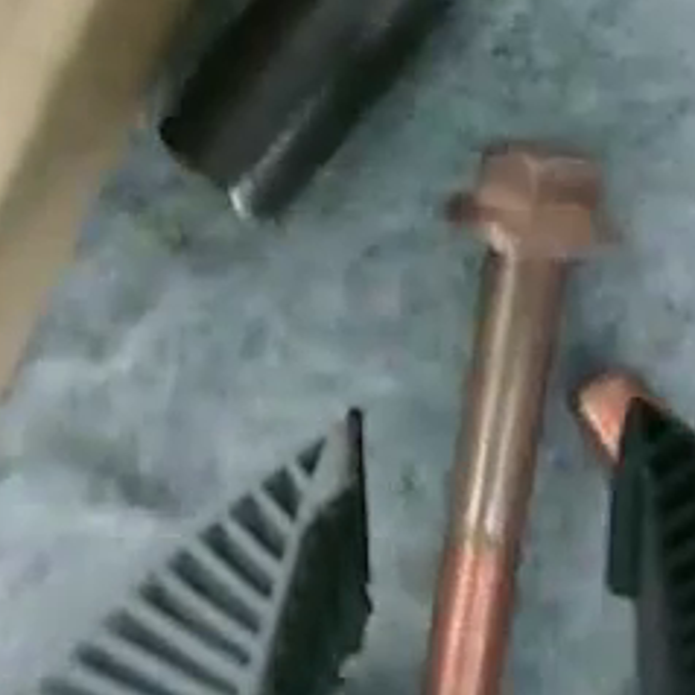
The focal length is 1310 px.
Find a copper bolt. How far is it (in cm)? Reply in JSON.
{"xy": [503, 451], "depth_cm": 16.2}
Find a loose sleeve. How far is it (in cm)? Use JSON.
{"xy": [302, 59], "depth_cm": 15.1}
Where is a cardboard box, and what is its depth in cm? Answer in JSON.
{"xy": [13, 235], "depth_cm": 14.1}
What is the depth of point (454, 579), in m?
0.167
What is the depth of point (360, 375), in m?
0.174
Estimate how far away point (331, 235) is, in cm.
17.1
